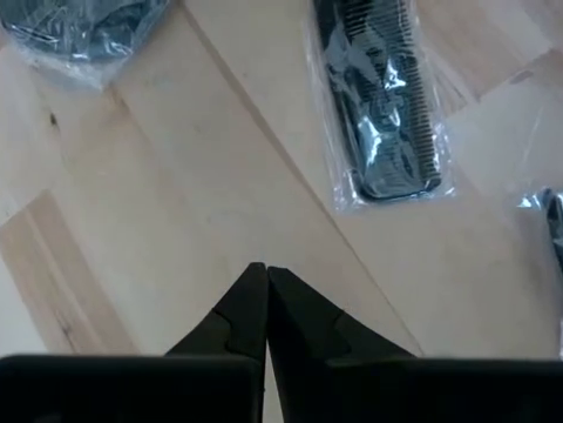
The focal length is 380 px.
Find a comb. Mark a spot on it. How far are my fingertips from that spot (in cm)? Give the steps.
Where the fingertips would meet: pixel (266, 277), depth ≈ 10.9 cm
Comb: pixel (377, 87), depth ≈ 13.3 cm
Ahead = object depth − fingertip depth = 13.3 − 10.9 = 2.4 cm
Right of the fingertips ≈ 4.1 cm
Down from the fingertips ≈ -6.2 cm
Distance = √(ahead² + right² + down²) = √(2.4² + 4.1² + (-6.2)²) = 7.8 cm
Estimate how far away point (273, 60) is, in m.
0.145
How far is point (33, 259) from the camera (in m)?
0.170
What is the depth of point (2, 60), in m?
0.181
